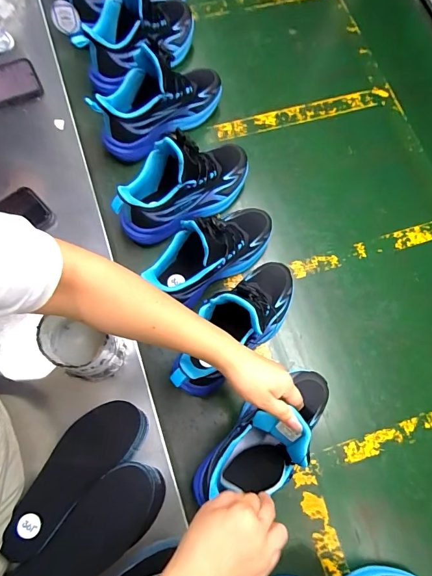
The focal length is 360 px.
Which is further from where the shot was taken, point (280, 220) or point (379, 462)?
point (280, 220)

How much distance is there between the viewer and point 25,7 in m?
0.747

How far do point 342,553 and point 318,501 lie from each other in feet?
0.244

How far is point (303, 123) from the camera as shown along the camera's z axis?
0.724m

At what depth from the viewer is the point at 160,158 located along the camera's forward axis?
0.570m

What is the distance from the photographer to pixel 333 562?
469 millimetres

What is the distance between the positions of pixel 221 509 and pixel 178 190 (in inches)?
16.32

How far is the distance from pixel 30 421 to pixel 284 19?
36.29 inches

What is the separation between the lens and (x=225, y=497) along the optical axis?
0.328m

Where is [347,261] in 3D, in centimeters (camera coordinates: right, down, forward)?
(22.6, -4.3, 62.5)

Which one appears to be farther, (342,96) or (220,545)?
(342,96)

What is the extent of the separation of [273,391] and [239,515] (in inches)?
5.21

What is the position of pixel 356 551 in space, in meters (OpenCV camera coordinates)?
(0.201, 0.375, 0.478)

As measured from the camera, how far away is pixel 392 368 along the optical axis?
0.566 m

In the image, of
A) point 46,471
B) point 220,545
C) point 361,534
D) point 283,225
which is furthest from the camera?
point 283,225

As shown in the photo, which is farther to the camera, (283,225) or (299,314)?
(283,225)

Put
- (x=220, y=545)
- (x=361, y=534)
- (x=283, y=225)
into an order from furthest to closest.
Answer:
(x=283, y=225) → (x=361, y=534) → (x=220, y=545)

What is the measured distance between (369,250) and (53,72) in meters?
0.647

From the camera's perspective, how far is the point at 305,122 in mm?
725

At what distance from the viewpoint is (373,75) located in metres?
0.770

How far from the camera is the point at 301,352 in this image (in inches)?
22.30

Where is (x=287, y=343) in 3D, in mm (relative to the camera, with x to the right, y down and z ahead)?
(115, 92, 573)

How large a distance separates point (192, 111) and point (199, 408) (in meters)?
0.510
